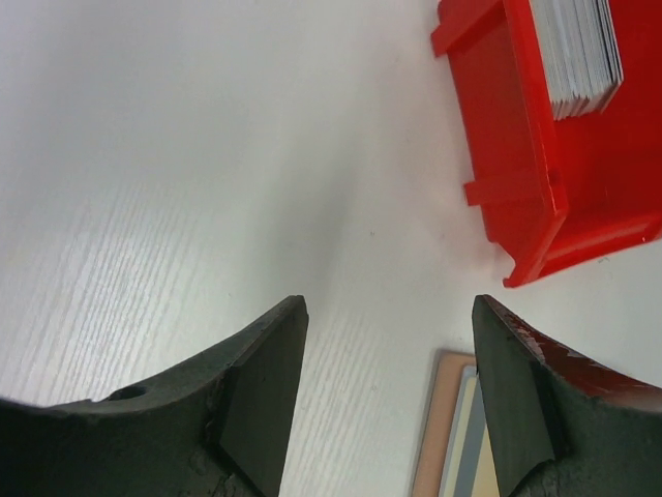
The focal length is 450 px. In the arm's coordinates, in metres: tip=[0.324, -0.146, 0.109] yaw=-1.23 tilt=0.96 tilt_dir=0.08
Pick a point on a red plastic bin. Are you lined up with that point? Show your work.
Red plastic bin: pixel (590, 180)
Where the gripper would land if it went straight down: (328, 289)
Gap right in the image ≈ 0.176 m
Gap up in the image ≈ 0.068 m
Image right, in the arm's axes = (cos(yaw), sin(yaw)) = (cos(-1.23), sin(-1.23)) = (0.334, -0.942)
Image up, in the arm's axes = (-sin(yaw), cos(yaw)) = (0.942, 0.334)
Move = gap right × image right + gap up × image up = 0.176 × (0.334, -0.942) + 0.068 × (0.942, 0.334) = (0.123, -0.143) m
New position = tip + move = (0.324, -0.146) + (0.123, -0.143) = (0.447, -0.289) m
Length of the move = √(0.123² + (-0.143)²) = 0.189 m
Lined up (within 0.02 m)? 0.189 ≥ 0.02, so no
